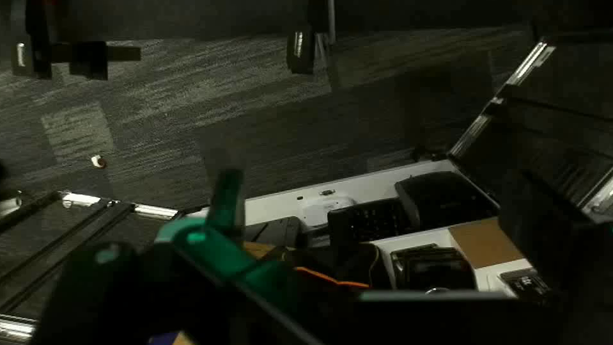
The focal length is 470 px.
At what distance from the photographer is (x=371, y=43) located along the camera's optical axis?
6.668 feet

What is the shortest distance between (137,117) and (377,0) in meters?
1.95

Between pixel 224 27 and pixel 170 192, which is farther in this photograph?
pixel 170 192

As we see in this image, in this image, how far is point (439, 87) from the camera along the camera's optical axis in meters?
2.05

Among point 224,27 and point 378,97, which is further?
point 378,97

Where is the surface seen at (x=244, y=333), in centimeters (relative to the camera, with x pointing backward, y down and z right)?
(-9.8, 3.3, -1.3)

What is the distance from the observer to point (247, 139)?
217.4 cm

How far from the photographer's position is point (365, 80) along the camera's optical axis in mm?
2073

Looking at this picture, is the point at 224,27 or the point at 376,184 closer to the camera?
the point at 224,27

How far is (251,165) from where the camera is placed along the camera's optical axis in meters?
2.20

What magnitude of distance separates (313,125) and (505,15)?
1701 millimetres

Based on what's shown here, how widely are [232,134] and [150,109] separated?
1.322 feet

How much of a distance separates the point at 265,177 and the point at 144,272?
210.4 centimetres

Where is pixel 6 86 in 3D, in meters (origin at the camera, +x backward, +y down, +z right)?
(-2.191, -0.408, -1.417)

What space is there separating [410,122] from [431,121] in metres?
0.09

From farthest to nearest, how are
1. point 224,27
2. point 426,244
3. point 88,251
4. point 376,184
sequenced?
1. point 376,184
2. point 426,244
3. point 224,27
4. point 88,251

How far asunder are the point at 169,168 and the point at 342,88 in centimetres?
90.3

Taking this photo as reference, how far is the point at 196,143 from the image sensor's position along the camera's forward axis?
7.199 ft

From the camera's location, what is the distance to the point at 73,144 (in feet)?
7.32

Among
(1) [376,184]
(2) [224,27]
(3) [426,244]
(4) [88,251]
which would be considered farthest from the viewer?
(1) [376,184]

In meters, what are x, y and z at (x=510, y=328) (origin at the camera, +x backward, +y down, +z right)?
(-0.088, 0.029, 0.038)

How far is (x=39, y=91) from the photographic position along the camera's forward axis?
86.01 inches

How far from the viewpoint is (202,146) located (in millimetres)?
2196
